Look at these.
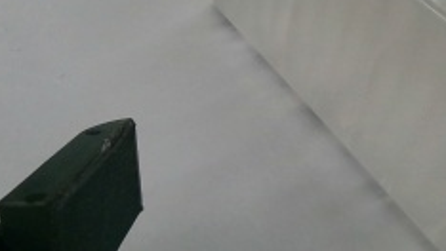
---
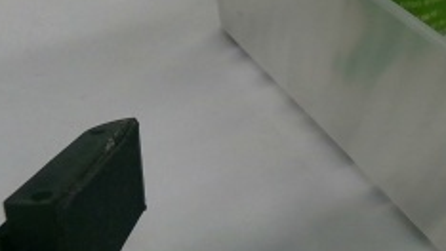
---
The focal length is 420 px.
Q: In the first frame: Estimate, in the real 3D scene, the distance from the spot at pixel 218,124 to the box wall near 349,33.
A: Approx. 3 inches
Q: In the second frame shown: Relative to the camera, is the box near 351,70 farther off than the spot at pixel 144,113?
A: No
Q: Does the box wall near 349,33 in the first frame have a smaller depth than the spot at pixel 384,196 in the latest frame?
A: Yes
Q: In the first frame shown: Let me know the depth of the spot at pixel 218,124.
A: Approx. 8 inches
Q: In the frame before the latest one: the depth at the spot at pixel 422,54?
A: Approx. 5 inches
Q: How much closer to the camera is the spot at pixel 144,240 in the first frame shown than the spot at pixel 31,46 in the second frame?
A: 4 inches
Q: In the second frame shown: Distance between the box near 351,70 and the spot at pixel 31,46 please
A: Approx. 8 inches
